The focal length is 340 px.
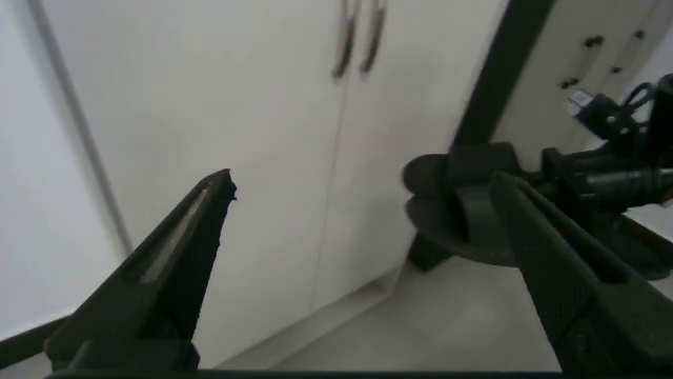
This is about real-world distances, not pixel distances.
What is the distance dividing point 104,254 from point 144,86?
9.8 cm

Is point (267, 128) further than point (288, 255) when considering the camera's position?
No

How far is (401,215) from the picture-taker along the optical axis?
436 millimetres

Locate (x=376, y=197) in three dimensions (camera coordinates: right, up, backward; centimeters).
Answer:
(4.4, -0.6, -36.9)

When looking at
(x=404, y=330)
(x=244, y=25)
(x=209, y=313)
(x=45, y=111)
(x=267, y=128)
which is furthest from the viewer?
(x=404, y=330)

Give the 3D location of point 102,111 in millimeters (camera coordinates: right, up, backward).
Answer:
(-103, 36, -150)

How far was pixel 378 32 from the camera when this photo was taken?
0.237 meters

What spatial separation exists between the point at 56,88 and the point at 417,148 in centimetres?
30.5

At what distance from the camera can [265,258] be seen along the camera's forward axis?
0.990ft

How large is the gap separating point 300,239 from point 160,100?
0.185 m

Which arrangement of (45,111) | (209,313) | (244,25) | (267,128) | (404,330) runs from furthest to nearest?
1. (404,330)
2. (209,313)
3. (267,128)
4. (244,25)
5. (45,111)

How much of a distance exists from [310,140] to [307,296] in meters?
0.221

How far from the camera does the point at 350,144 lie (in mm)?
288

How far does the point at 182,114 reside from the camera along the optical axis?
17.6cm

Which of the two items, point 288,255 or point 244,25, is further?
point 288,255

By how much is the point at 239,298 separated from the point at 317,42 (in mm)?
225

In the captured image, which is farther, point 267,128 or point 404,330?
point 404,330

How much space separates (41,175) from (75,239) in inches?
1.62

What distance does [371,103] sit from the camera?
0.903ft

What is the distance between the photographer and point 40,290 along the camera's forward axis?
0.175 m

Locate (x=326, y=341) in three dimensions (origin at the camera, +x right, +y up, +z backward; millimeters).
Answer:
(-17, -269, -618)

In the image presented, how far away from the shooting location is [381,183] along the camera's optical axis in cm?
35.9

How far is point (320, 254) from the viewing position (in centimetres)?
36.2
